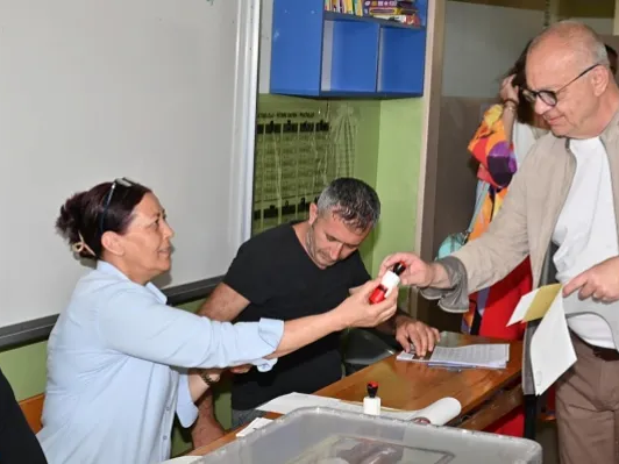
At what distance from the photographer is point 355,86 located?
4257 millimetres

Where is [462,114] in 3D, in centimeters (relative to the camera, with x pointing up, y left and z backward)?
(58, -76, -495)

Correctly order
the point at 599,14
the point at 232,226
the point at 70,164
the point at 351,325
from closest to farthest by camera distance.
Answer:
the point at 351,325 < the point at 70,164 < the point at 232,226 < the point at 599,14

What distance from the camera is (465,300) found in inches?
112

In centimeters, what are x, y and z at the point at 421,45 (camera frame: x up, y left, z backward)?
(86, -52, -464)

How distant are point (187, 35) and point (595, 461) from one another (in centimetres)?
192

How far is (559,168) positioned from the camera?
281 centimetres

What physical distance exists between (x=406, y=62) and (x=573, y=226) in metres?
1.95

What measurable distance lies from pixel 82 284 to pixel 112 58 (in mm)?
816

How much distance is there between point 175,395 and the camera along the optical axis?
114 inches

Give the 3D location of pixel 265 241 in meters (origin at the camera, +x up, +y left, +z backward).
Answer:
(-0.03, 0.15, -3.36)

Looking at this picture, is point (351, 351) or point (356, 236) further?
point (351, 351)

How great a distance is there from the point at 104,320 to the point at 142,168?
82 centimetres

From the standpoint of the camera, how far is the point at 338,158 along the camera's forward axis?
4.44 m

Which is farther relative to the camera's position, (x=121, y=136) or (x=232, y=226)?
(x=232, y=226)

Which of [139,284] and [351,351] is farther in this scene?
[351,351]

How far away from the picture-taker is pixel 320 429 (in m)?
1.82

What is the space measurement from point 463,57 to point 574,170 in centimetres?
234

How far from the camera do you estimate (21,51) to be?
2.78 m

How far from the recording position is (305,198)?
4262 millimetres

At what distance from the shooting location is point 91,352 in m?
2.62

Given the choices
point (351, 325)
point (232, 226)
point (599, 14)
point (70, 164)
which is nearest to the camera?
point (351, 325)

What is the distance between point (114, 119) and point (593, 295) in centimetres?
158
